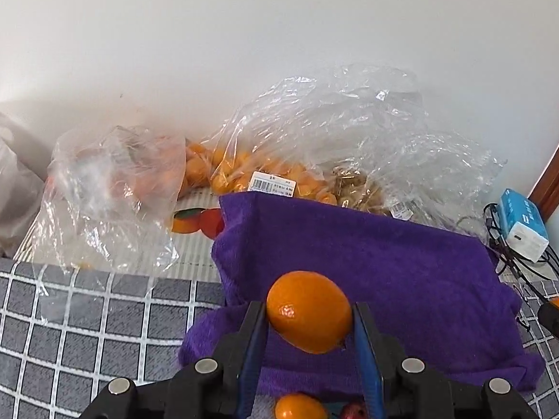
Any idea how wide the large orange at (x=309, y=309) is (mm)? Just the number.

36

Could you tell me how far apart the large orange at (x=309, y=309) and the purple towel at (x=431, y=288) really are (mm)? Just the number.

274

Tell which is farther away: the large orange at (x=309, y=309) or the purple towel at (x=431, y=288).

purple towel

